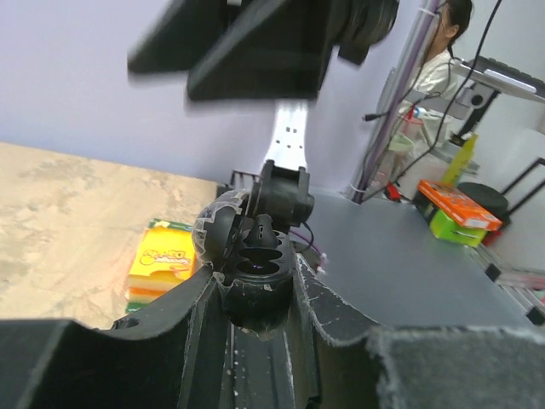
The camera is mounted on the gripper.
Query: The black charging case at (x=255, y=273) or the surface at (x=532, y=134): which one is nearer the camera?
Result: The black charging case at (x=255, y=273), it seems.
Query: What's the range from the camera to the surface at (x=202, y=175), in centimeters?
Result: About 76.8 centimeters from the camera.
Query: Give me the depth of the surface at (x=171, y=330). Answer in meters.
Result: The camera is 0.066 meters from the surface at (x=171, y=330).
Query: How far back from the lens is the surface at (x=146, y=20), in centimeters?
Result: The camera is 60.6 centimeters from the surface at (x=146, y=20).
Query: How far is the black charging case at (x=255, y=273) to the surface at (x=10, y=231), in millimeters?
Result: Roughly 485 millimeters.
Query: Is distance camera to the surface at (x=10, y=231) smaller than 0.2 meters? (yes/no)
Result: No
